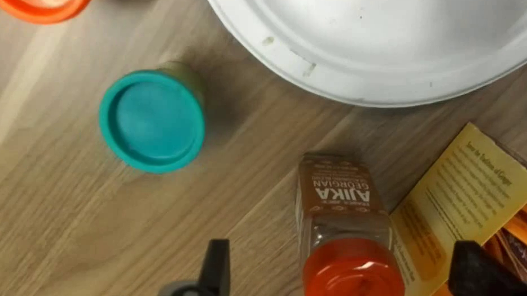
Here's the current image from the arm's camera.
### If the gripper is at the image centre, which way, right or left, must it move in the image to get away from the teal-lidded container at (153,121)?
right

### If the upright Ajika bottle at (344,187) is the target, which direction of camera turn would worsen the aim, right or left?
left

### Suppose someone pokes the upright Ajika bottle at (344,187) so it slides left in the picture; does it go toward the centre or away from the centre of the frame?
toward the centre

